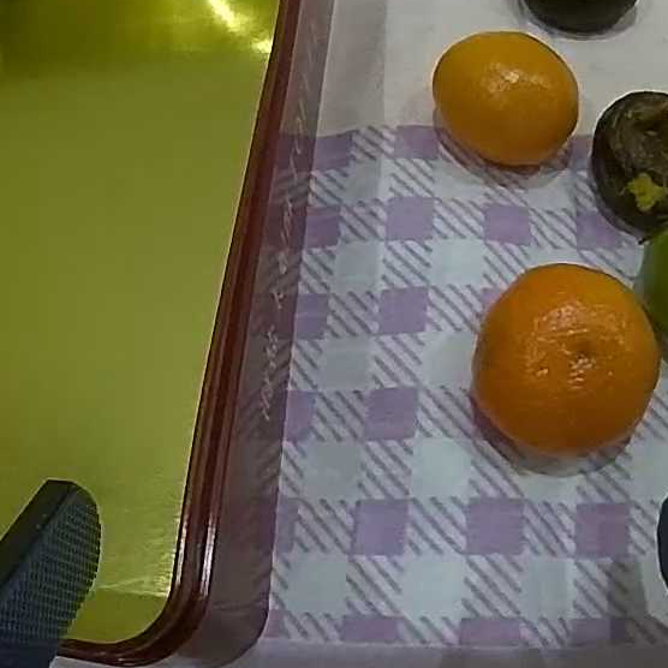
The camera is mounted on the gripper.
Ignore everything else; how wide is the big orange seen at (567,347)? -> 3.9 cm.
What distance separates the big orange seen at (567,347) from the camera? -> 14.3 cm.
